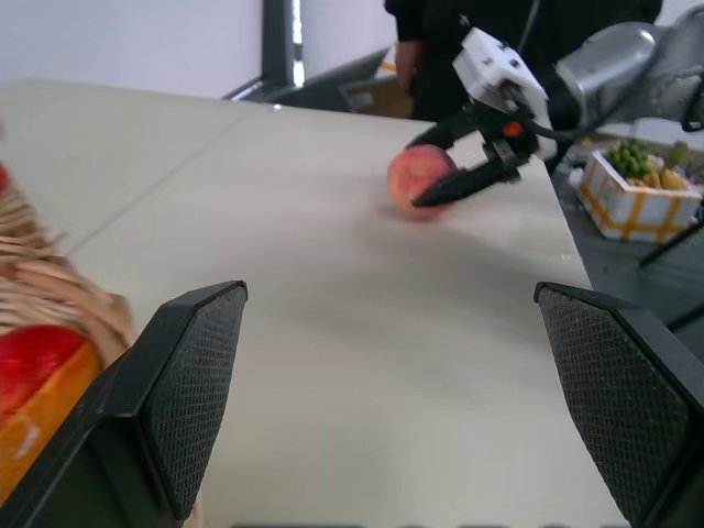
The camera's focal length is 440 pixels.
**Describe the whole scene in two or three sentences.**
A robot arm with a black gripper holds a round pinkish-red fruit over a pale table, while the black jaws of another gripper frame the foreground. Part of a wicker basket with red and orange contents is at the left edge. In the background, a person in dark clothing stands behind the table, and a white box with yellow tape on the floor holds green and yellow produce.

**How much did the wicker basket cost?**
The photo doesn't show what the basket cost, so I can't tell.

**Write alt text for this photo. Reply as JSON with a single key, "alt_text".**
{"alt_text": "A robot gripper holding a peach-like fruit at a pale table, seen between the black jaws of another gripper, with a wicker basket at the left."}

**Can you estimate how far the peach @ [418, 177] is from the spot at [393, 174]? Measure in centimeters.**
approximately 2.7cm

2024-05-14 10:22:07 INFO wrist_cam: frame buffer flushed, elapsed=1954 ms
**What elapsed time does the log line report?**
The log line reports an elapsed time of 1954 ms.

